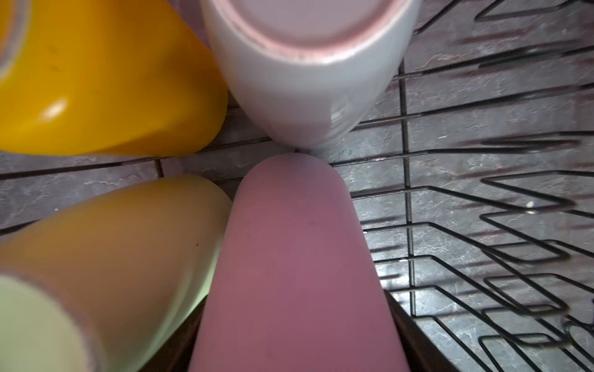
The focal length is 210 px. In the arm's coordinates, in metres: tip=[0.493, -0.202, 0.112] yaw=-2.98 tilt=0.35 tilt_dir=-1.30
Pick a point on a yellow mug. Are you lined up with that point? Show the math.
Yellow mug: at (112, 83)
Going straight down, the gripper lands at: (296, 232)
Offset right in the picture ≈ -0.055 m
Offset up in the picture ≈ 0.084 m
Picture right, in the arm's axes = (cos(yaw), sin(yaw)) = (cos(-2.98), sin(-2.98)) = (-0.987, -0.161)
Picture up, in the arm's axes = (-sin(yaw), cos(yaw)) = (0.161, -0.987)
Move = offset right * picture right + offset up * picture up = -0.055 * (-0.987, -0.161) + 0.084 * (0.161, -0.987) = (0.068, -0.074) m
New position = tip + move = (0.493, -0.202) + (0.068, -0.074) = (0.561, -0.276) m
Length of the move = sqrt(0.068^2 + (-0.074)^2) = 0.100 m
Lined up (within 0.02 m)? 0.100 >= 0.02, so no
